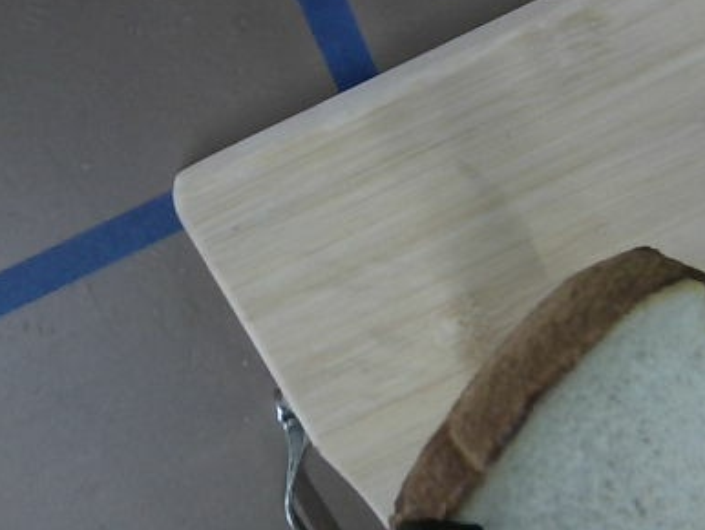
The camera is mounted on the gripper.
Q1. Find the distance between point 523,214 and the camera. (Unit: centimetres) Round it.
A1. ~20 cm

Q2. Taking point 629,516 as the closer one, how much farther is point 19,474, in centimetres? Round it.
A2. ~5 cm

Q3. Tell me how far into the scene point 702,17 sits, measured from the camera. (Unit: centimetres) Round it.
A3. ~18 cm

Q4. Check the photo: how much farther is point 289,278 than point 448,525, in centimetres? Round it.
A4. ~4 cm

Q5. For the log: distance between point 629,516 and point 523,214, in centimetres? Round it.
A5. ~7 cm

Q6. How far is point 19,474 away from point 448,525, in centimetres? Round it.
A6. ~13 cm

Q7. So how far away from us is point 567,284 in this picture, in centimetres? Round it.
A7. ~17 cm

